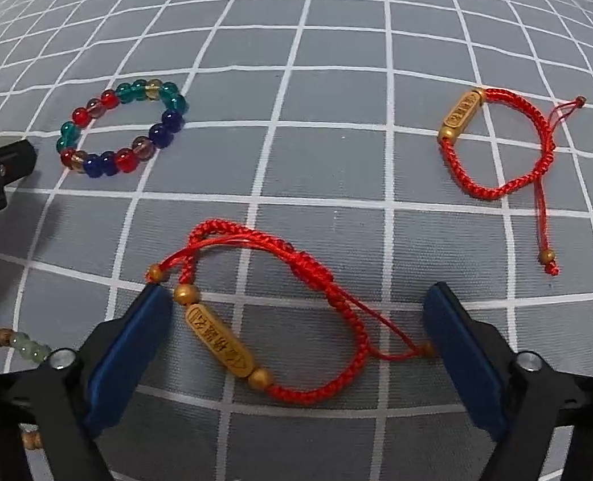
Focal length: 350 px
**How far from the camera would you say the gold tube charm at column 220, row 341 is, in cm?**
10.7 centimetres.

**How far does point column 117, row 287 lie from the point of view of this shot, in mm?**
119 millimetres.

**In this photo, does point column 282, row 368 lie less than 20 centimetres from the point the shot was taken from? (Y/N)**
Y.

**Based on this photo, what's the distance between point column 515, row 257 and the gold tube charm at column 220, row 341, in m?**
0.111 metres.

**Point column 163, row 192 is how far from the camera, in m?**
0.133 metres.

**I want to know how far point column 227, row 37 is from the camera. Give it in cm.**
16.8 centimetres.

